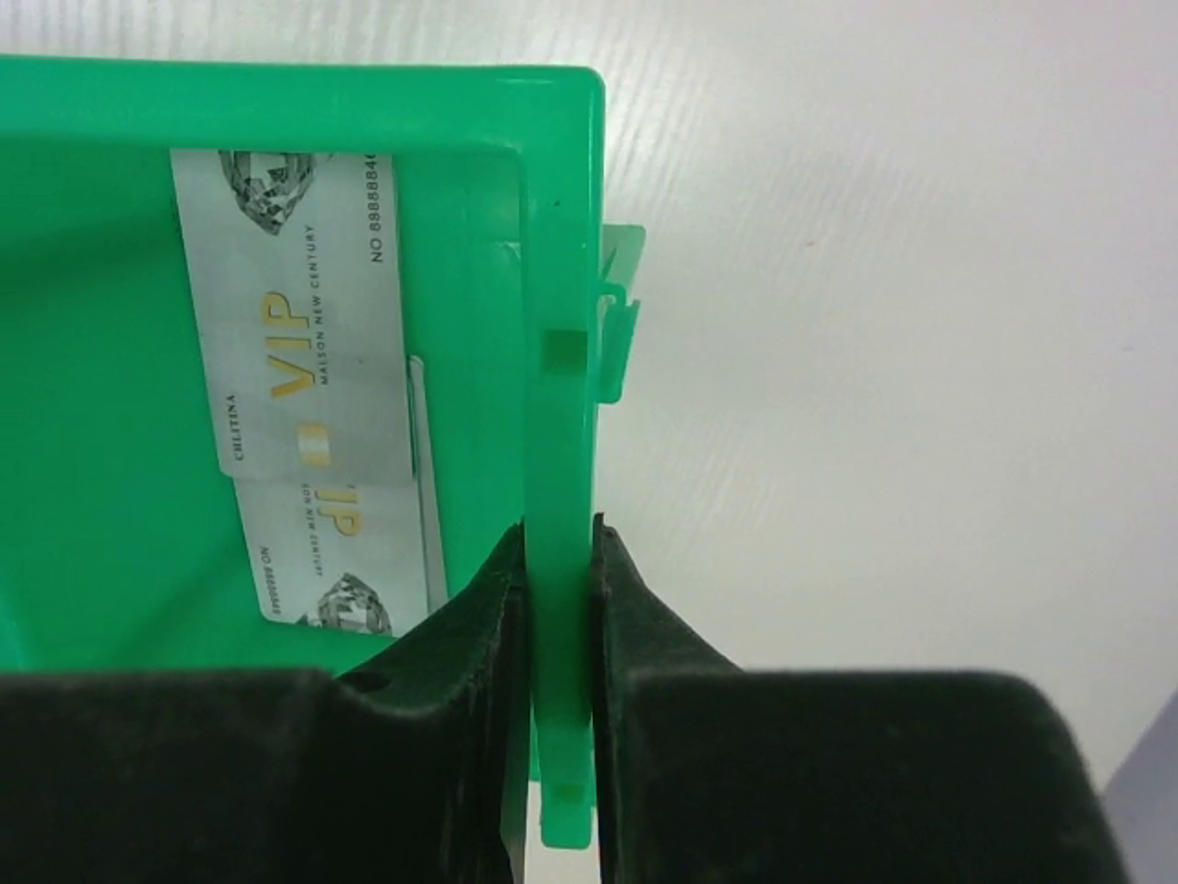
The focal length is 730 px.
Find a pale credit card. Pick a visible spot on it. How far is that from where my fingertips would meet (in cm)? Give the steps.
Where the fingertips would meet: at (564, 541), depth ≈ 14.9 cm
Pale credit card: at (288, 231), depth ≈ 18.0 cm
Forward = object depth − fingertip depth = 18.0 − 14.9 = 3.1 cm
Right of the fingertips ≈ -7.0 cm
Down from the fingertips ≈ -7.3 cm
Straight-line distance = √(forward² + right² + down²) = √(3.1² + (-7.0)² + (-7.3)²) = 10.6 cm
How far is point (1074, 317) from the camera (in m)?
0.275
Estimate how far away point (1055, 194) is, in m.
0.249
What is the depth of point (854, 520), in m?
0.285
